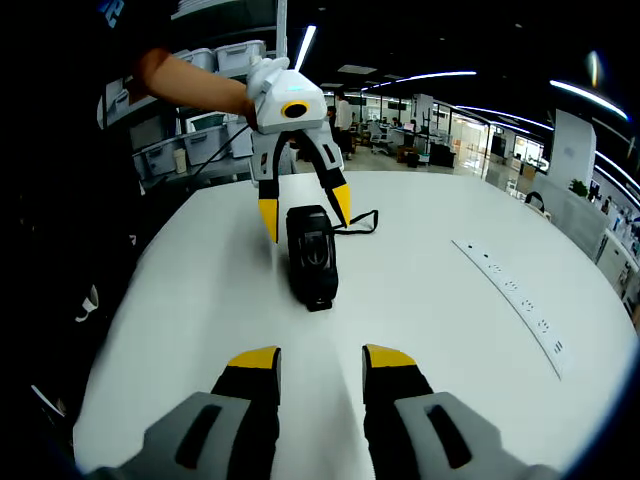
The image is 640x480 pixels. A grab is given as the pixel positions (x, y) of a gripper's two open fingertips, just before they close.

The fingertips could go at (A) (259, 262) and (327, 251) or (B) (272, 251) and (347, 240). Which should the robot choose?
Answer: B

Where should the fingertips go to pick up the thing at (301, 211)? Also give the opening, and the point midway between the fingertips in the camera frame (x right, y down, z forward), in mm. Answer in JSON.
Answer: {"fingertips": [[277, 251], [342, 243]], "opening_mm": 65, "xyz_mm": [-13, 0, 210]}

